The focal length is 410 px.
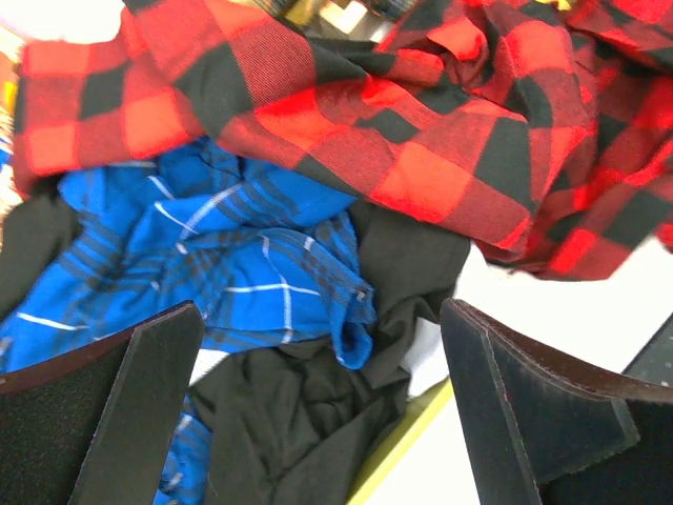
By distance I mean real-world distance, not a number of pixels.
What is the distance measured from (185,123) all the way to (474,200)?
0.172 meters

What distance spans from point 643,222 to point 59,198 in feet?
1.250

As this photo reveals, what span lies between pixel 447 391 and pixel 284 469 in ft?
0.419

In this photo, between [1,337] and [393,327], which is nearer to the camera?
[393,327]

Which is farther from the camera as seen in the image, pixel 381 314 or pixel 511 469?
pixel 381 314

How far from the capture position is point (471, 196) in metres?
0.220

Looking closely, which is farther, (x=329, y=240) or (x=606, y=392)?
(x=329, y=240)

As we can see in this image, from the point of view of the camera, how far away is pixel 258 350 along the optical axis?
1.060 ft

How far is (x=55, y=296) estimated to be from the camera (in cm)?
27.4

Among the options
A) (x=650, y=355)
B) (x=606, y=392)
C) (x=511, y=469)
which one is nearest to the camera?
(x=606, y=392)

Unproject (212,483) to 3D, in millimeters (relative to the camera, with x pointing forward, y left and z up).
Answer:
(306, 95, -168)

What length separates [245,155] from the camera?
0.722 feet

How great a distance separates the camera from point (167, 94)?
9.68 inches

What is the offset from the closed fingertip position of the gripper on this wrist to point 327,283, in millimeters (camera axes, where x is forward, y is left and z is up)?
(99, 0, 3)

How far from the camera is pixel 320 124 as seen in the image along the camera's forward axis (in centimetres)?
22.9

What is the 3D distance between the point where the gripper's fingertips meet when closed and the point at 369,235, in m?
0.102

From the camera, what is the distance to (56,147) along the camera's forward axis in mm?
263

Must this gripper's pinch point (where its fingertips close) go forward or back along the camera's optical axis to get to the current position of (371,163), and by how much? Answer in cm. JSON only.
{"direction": "forward", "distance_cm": 6.5}

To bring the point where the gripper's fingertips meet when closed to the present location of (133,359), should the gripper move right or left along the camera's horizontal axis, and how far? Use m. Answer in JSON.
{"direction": "left", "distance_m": 0.043}

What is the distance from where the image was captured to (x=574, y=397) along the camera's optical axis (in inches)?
2.63

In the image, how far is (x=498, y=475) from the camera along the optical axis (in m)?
0.099

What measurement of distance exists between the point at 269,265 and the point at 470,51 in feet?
0.669

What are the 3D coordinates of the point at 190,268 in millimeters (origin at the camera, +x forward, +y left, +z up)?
(322, 117, -8)

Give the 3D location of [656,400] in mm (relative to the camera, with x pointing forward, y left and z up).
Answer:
(54, -42, -19)

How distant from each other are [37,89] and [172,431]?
269 millimetres

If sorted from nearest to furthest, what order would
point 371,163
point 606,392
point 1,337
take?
point 606,392 < point 371,163 < point 1,337

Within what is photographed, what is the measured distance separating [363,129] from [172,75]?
104mm
